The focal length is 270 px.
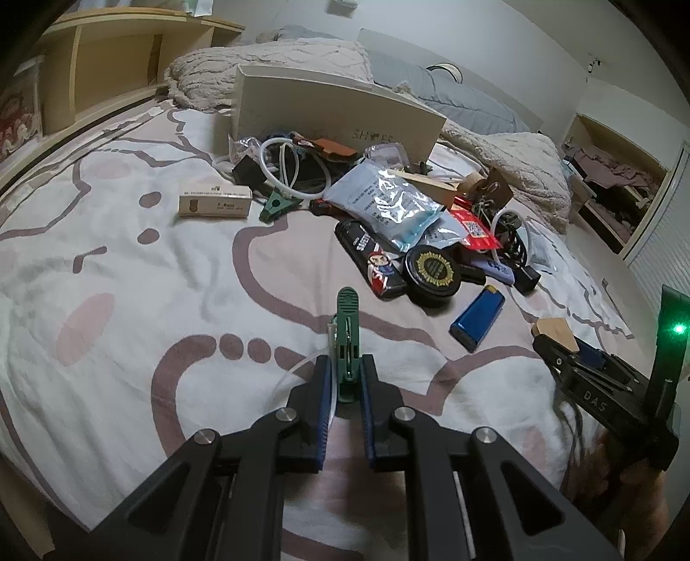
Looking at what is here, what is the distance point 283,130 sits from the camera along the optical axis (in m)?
0.27

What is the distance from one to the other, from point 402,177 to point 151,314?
239 millimetres

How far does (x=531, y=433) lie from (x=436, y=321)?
0.336 ft

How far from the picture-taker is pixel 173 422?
77mm

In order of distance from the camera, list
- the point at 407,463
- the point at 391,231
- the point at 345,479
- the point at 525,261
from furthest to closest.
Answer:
the point at 525,261
the point at 391,231
the point at 345,479
the point at 407,463

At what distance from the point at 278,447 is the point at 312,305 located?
9.5 cm

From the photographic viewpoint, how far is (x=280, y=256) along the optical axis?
0.564 feet

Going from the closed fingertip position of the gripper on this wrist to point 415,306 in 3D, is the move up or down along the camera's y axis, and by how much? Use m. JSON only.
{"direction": "up", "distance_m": 0.028}

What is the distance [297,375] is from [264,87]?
11.45 inches

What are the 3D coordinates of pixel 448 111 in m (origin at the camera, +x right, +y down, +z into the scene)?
(0.414, -0.717, 0.785)

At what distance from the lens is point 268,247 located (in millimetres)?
175

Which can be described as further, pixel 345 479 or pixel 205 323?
pixel 205 323

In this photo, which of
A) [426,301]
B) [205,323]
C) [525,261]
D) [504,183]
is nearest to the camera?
[205,323]

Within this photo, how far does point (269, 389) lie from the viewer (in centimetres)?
10.6

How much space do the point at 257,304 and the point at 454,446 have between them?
0.379 ft

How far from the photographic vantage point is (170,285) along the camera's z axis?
0.410 feet

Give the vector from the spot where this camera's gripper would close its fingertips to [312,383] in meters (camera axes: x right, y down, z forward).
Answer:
(-0.011, -0.002, -0.036)

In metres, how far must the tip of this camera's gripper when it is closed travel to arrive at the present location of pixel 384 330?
0.03

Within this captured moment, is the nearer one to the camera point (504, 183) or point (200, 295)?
point (200, 295)

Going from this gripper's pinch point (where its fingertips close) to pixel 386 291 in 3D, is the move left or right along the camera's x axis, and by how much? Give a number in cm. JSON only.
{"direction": "right", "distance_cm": 2.9}

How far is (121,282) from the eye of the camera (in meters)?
0.11

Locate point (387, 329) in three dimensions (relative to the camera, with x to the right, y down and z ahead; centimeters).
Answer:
(2.6, 1.9, 15.1)

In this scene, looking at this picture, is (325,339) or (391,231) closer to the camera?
(325,339)

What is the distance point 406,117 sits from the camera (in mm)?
306

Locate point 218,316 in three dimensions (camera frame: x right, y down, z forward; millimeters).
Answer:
(-62, 10, 124)

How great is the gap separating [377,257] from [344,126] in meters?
0.21

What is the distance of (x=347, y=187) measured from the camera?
23.3cm
